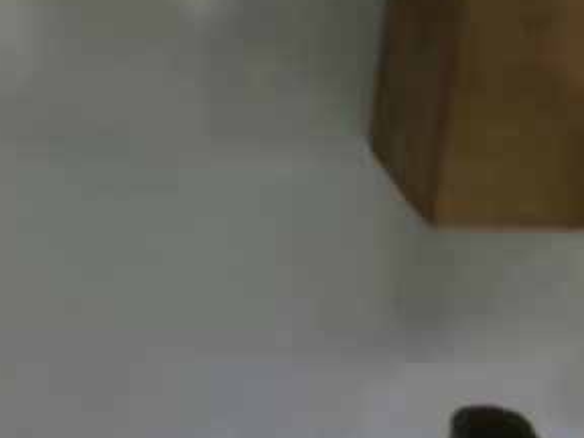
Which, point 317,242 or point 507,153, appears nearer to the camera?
point 507,153

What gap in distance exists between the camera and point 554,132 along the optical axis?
0.146 meters

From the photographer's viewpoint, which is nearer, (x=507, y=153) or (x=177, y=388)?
(x=507, y=153)

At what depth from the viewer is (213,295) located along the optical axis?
0.593ft

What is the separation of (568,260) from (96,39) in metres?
0.078

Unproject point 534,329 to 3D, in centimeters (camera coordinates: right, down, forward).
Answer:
(3.7, 1.7, 19.1)

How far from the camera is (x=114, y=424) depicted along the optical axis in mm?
184

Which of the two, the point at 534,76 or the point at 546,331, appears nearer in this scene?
the point at 534,76

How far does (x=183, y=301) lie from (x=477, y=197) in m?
0.052

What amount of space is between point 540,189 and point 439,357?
49mm

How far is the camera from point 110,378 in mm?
182

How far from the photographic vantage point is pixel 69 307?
17.8cm

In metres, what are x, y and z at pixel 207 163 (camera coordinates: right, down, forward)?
(-0.012, -0.008, 0.175)

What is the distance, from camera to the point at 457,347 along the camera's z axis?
190 millimetres

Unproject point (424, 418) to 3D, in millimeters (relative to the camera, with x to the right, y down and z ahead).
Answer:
(21, 31, 192)

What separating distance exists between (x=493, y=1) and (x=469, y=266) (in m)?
0.056

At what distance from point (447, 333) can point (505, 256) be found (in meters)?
0.015

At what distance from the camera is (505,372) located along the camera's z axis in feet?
0.631

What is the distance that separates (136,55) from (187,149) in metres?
0.015

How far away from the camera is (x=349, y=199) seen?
180 millimetres

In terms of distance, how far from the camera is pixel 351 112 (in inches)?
6.94
